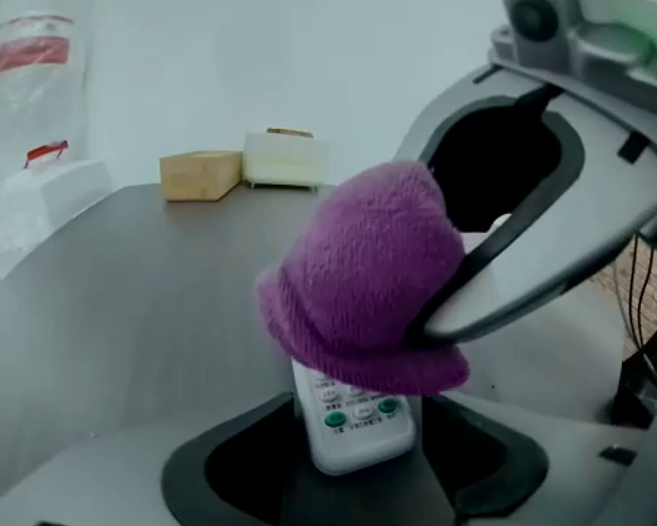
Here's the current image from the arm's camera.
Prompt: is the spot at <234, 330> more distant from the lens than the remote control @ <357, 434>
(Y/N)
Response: Y

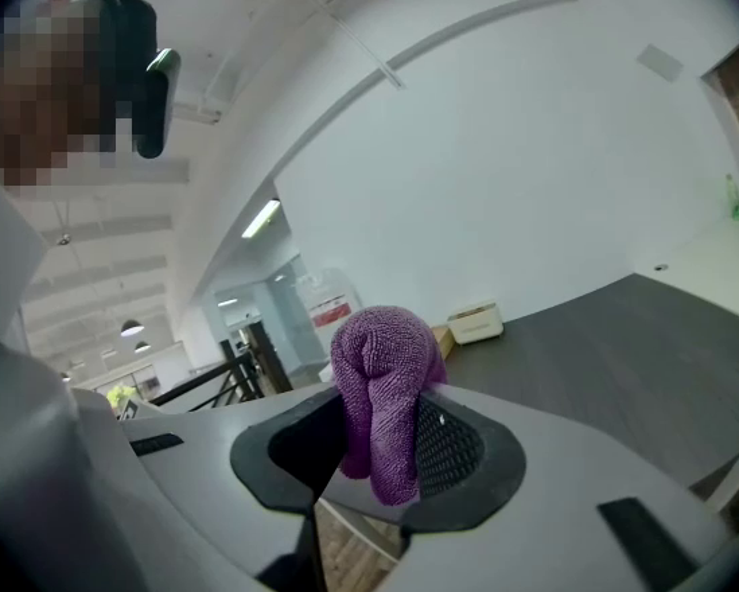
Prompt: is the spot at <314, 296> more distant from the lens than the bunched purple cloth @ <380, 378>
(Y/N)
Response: Y

